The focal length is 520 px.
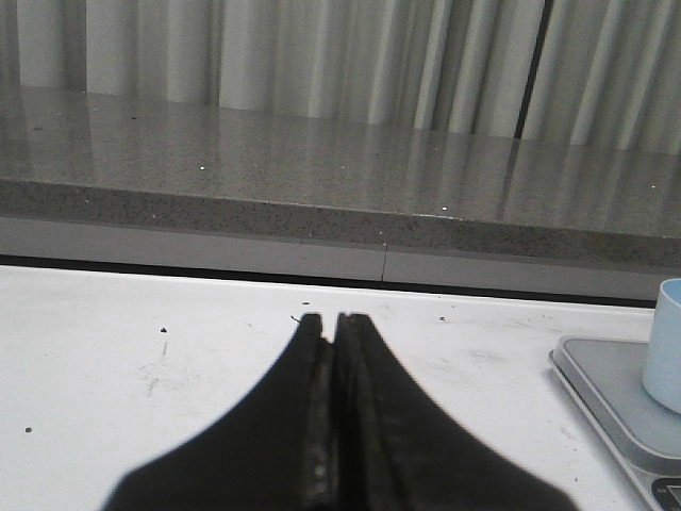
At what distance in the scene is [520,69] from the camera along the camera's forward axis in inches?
46.48

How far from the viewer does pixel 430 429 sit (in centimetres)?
7.3

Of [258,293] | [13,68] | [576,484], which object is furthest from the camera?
[13,68]

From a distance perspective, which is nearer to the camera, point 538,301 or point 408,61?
point 538,301

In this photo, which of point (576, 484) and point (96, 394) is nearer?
point (576, 484)

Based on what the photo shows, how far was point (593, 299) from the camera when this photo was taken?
646mm

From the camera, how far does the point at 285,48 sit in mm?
1161

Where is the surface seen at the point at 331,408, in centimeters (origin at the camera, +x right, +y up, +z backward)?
(-0.2, -3.1, -9.1)

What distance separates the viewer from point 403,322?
546 mm

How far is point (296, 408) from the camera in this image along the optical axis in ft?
0.253

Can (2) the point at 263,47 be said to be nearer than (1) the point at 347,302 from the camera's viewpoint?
No

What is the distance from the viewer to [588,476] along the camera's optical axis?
36.9cm

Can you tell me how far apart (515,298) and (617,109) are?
2.789 ft

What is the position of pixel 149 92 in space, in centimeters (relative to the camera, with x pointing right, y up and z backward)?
(-42.1, 30.7, -115.3)

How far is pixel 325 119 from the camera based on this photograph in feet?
3.838

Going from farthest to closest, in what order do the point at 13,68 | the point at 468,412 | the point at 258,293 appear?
the point at 13,68
the point at 258,293
the point at 468,412

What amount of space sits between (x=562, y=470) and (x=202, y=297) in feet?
1.189

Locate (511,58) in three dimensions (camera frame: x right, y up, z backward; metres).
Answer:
(0.379, 0.388, -1.172)

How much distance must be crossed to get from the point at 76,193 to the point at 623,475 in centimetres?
55.0

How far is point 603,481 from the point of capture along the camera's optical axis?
1.198ft

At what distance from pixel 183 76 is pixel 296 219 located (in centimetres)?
71.6

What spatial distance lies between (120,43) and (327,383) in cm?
117.1

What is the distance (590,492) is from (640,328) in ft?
0.984
